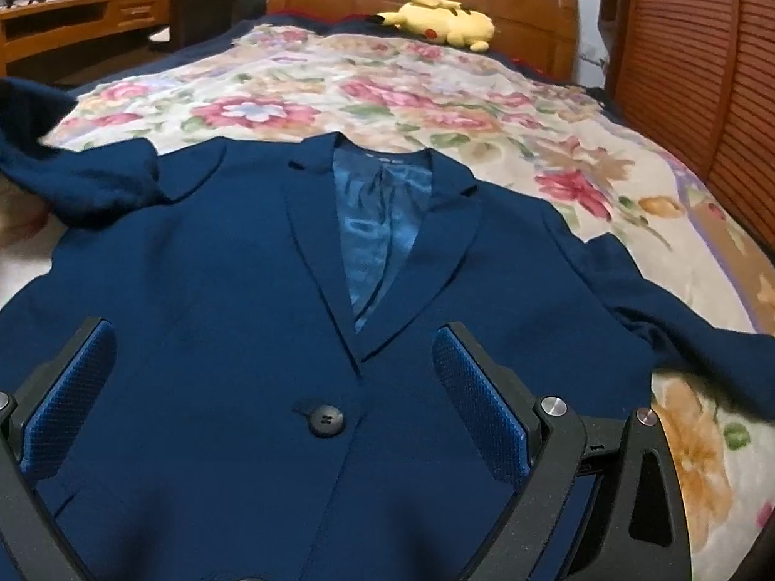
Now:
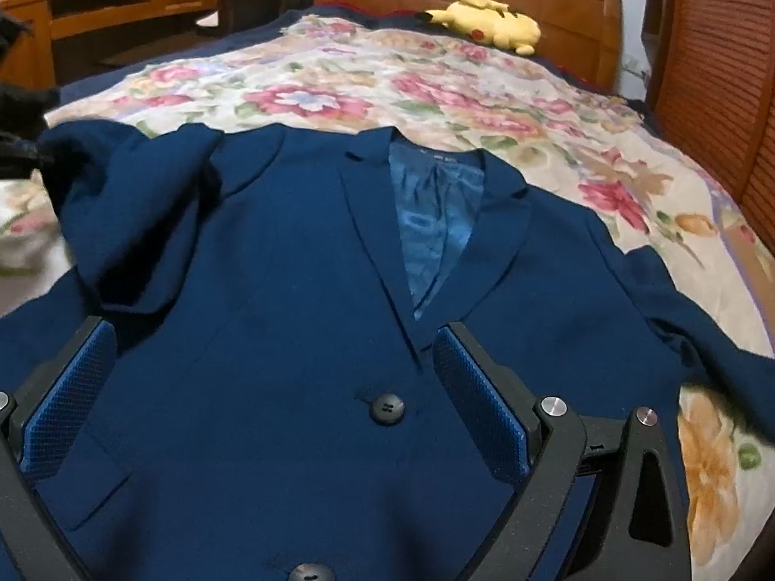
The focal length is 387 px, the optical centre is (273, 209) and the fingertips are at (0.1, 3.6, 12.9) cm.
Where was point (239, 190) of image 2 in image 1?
[176, 206]
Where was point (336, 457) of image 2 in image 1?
[273, 471]
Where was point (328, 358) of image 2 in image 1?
[264, 371]
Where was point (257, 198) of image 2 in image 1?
[195, 213]
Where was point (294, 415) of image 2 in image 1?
[230, 429]
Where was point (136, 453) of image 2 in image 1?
[81, 471]
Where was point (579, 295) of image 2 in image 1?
[535, 289]
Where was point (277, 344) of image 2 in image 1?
[212, 359]
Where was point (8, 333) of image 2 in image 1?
out of view
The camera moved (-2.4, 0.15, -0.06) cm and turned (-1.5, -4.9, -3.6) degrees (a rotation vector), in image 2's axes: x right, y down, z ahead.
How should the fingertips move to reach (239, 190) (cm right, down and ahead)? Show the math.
In image 1: (176, 206)
Lens distortion: too large to triangulate
Depth by eye ≈ 34.4 cm
Right of the camera = (x − centre x) × depth ÷ focal length = (239 − 273) × 34.4 ÷ 387 = -3.0 cm
Down from the camera = (y − centre y) × depth ÷ focal length = (190 − 209) × 34.4 ÷ 387 = -1.7 cm
From the fingertips = (right, down, depth) − fingertips = (-3.0, -1.7, 34.4) − (0.1, 3.6, 12.9) = (-3.1, -5.3, 21.5) cm
Between the fingers? no
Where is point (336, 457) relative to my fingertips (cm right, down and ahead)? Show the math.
In image 1: (273, 471)
Lens distortion: too large to triangulate
Depth by eye ≈ 15.1 cm
Right of the camera ≈ 2.9 cm
Down from the camera ≈ 11.5 cm
From the fingertips = (right, down, depth) − fingertips = (2.9, 11.5, 15.1) − (0.1, 3.6, 12.9) = (2.8, 7.9, 2.2) cm
Between the fingers? no
